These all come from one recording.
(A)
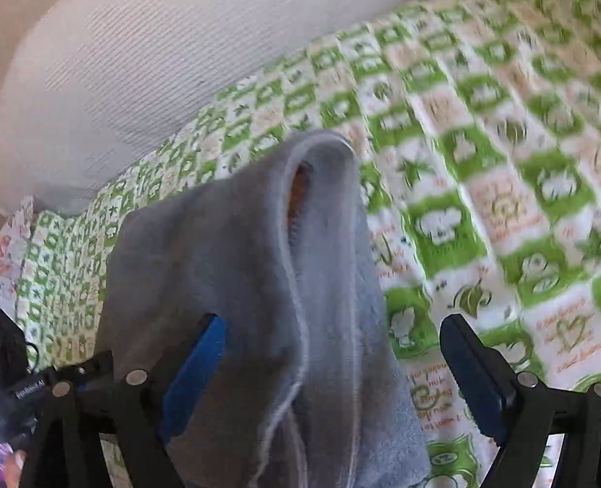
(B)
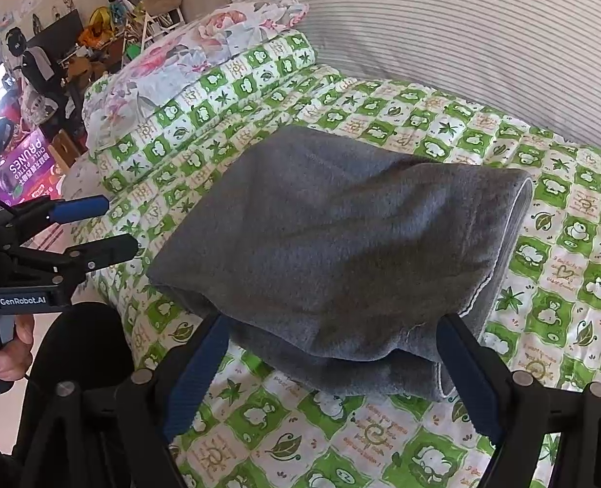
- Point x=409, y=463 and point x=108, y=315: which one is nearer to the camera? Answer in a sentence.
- I'd say point x=409, y=463.
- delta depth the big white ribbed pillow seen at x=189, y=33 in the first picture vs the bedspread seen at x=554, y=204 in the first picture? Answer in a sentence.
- I'd say 8.5 in.
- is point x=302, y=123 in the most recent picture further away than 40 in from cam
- No.
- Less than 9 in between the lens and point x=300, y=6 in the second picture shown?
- No.
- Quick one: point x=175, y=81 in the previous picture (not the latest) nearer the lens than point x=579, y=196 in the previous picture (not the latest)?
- No.
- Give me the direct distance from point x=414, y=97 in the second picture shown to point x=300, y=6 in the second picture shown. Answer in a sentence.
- I'd say 11.3 in.
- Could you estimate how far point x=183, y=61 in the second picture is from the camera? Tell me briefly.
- 15.4 in.
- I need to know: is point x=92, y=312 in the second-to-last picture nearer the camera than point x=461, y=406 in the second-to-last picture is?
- No.
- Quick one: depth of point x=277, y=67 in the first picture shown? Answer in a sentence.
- Point x=277, y=67 in the first picture shown sits about 13.7 in away.
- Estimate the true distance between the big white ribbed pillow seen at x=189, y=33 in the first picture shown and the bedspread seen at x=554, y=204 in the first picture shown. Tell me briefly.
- Approximately 18.8 in.
